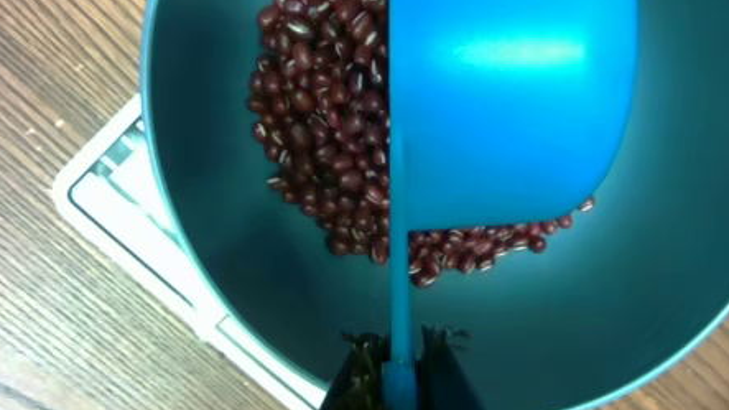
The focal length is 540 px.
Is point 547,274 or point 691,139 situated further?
point 547,274

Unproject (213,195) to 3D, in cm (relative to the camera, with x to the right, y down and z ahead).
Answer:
(-3.9, -0.3, 14.2)

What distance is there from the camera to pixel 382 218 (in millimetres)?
176

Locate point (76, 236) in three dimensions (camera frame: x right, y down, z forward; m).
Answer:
(-0.113, 0.012, 0.223)

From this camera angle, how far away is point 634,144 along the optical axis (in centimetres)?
17.9

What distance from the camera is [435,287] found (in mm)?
185

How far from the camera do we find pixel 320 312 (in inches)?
6.19

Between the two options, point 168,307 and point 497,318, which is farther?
point 168,307

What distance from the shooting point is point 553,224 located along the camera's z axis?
187mm

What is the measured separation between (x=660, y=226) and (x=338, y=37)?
0.118 meters

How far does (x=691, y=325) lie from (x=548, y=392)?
43 millimetres

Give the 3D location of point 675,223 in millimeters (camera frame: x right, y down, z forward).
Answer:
(98, 6, 160)

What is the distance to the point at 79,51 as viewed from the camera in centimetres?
21.0

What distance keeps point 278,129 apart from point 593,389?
0.116 metres

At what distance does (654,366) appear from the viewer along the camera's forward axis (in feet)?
0.448

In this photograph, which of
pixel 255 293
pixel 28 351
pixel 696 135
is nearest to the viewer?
pixel 255 293

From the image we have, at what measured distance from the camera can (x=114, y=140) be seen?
0.202 m

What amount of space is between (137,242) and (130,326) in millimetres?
42

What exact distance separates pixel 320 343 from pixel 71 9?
161 millimetres

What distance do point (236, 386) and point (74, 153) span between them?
0.115 meters

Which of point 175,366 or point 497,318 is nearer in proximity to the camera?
point 497,318

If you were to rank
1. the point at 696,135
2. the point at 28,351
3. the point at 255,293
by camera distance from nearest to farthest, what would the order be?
1. the point at 255,293
2. the point at 696,135
3. the point at 28,351

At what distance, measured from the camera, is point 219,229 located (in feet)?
0.457
